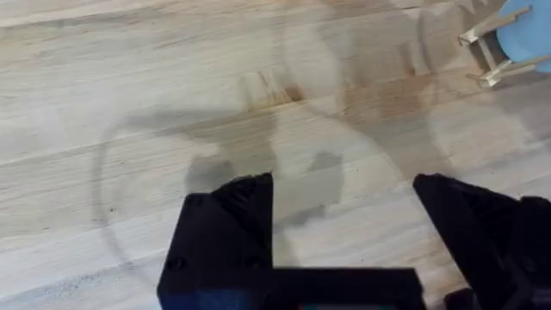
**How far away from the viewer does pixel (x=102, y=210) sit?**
Approximately 35.3cm

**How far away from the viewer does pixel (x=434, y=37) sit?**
Approximately 43.3cm

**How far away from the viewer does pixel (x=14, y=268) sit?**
Approximately 33.7cm

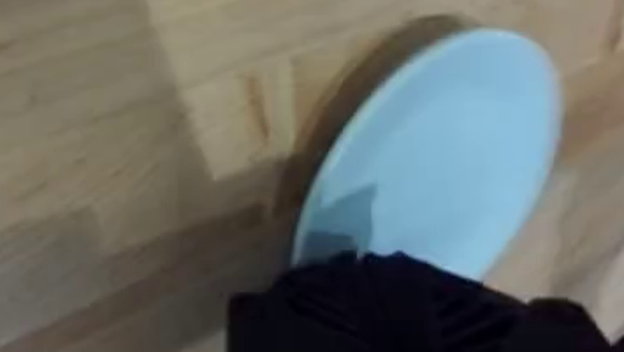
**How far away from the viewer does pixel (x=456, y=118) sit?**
Approximately 20.3cm

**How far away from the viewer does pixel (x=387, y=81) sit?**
Approximately 18.5cm

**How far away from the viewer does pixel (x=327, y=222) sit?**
Approximately 19.5cm

